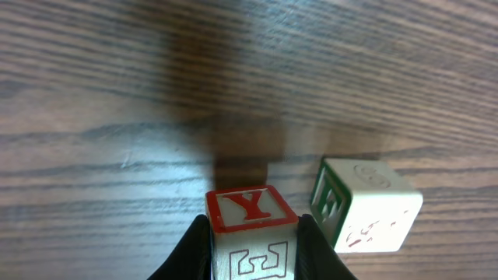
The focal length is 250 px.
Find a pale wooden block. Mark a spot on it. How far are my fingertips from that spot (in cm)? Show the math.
Where the fingertips would meet: pixel (247, 230), depth ≈ 9.5 cm
Pale wooden block: pixel (253, 218), depth ≈ 8.9 cm
Ahead = object depth - fingertip depth = 8.9 - 9.5 = -0.6 cm
Right of the fingertips ≈ 0.2 cm
Down from the fingertips ≈ -0.6 cm
Total distance = sqrt(ahead^2 + right^2 + down^2) = sqrt((-0.6)^2 + 0.2^2 + (-0.6)^2) = 0.9 cm
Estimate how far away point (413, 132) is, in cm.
11.8
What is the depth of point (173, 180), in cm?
11.2
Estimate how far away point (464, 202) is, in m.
0.14
